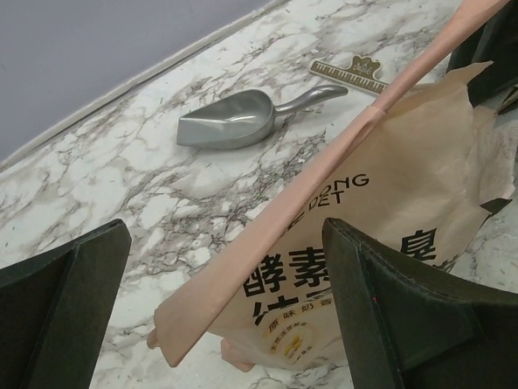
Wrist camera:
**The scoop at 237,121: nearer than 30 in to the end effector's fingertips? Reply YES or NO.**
YES

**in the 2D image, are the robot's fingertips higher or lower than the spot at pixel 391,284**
higher

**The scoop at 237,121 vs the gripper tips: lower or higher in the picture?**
higher

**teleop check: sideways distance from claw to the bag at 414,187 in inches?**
3.4 to the right

